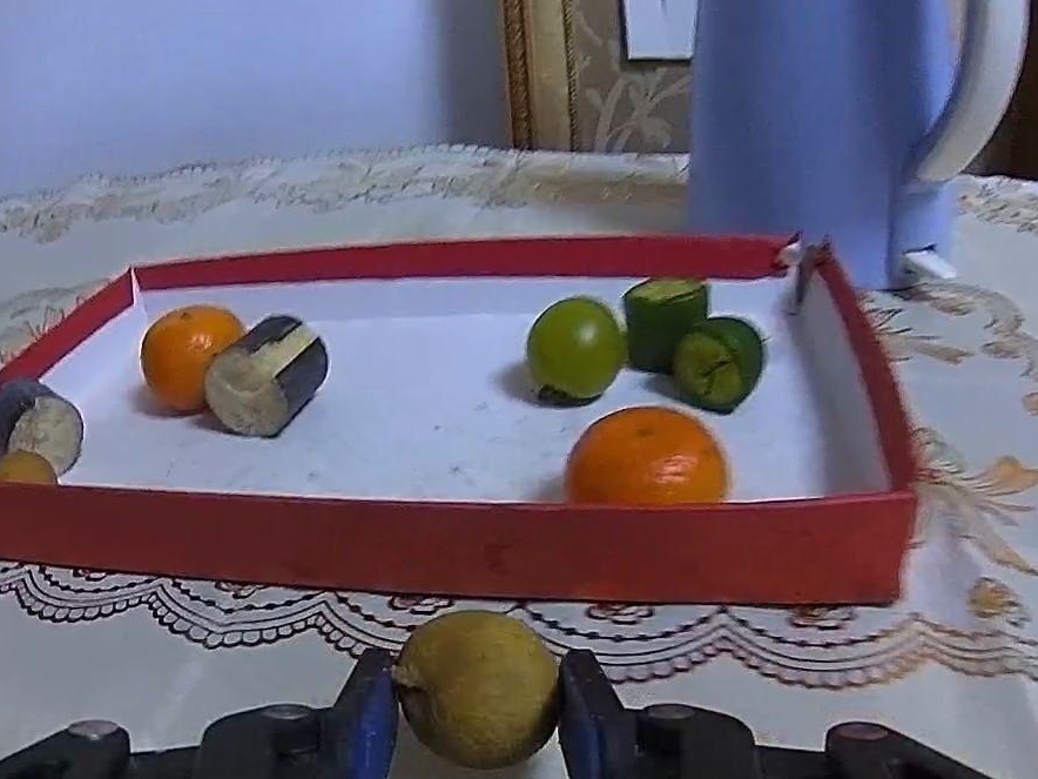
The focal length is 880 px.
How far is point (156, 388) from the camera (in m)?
0.322
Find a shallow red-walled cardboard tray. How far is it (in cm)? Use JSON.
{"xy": [438, 545], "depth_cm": 21.7}
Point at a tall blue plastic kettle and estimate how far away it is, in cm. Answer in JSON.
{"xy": [820, 54], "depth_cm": 34.9}
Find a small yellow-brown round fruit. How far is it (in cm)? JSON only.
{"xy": [479, 704], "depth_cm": 13.0}
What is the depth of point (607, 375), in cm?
30.2
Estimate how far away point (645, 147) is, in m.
0.919
